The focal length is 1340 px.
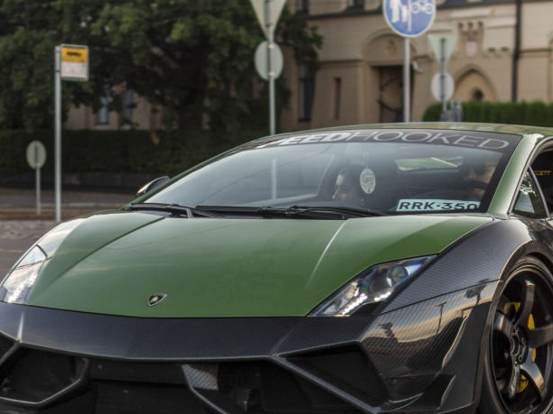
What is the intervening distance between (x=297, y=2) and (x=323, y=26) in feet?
4.84

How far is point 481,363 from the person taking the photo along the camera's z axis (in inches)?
194

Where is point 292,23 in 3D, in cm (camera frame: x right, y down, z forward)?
(54, -627, 4597)

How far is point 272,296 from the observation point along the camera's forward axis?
4.73 m

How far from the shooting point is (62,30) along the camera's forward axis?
135ft

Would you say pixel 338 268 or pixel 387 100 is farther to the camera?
pixel 387 100

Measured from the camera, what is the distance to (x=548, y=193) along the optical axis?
6.23 metres

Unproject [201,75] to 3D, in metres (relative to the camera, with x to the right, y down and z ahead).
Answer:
(-2.42, -4.27, 43.70)

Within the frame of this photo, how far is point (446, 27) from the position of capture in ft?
148

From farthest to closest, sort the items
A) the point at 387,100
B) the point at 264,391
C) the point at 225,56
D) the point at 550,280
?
the point at 387,100, the point at 225,56, the point at 550,280, the point at 264,391

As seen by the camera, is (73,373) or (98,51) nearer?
(73,373)

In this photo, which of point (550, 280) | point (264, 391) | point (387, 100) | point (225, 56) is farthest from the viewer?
point (387, 100)

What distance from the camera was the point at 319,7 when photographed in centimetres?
4822

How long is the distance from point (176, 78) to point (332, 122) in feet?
24.7

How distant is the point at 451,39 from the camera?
22240 mm

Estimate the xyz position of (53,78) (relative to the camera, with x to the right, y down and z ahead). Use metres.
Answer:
(-6.89, -3.96, 41.67)

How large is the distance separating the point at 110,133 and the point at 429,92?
491 inches

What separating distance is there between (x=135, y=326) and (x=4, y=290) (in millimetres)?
773

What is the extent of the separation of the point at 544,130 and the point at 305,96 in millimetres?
43460

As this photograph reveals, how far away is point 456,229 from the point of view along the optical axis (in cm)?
514

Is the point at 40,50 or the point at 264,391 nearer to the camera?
the point at 264,391

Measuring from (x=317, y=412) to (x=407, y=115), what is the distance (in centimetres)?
822

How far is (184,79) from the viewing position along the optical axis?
4372cm
